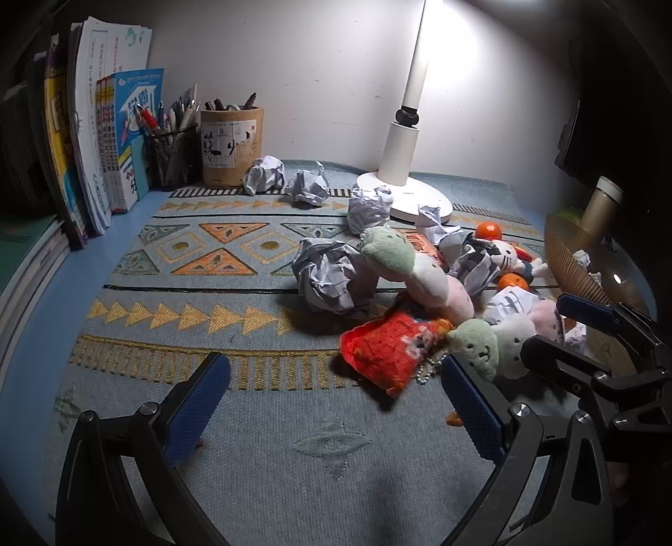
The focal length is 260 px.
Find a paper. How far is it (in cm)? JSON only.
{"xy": [337, 281], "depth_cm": 17.6}
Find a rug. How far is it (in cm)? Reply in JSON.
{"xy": [206, 279], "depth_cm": 21.1}
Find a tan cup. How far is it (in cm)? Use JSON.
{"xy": [229, 135], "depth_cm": 29.0}
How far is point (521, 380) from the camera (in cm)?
16.8
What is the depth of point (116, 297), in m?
0.176
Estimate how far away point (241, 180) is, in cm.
34.4
